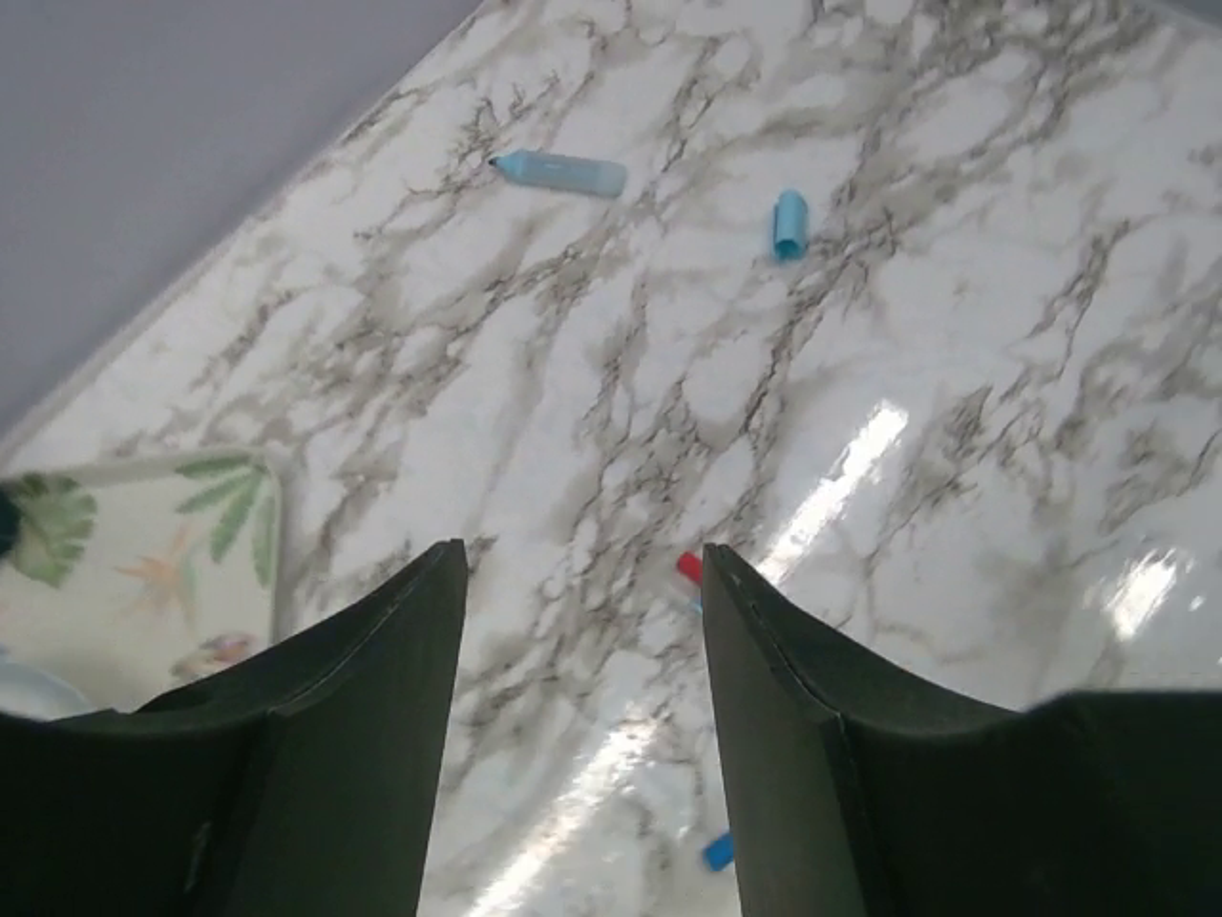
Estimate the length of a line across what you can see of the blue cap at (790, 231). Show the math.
Actual span ≈ 4.4 cm
Edge pixels: (790, 190), (790, 258)
Span in the image = 258 − 190 = 68 px
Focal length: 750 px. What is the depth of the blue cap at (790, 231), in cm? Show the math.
Distance = focal length × actual span ÷ span in the image = 750 × 4.4 ÷ 68 = 48.5 cm
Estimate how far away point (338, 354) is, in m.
0.52
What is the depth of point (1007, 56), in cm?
51.1
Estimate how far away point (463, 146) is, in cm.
56.5
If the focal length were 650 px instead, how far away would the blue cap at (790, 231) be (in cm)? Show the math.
Distance = focal length × actual span ÷ span in the image = 650 × 4.4 ÷ 68 = 42.1 cm
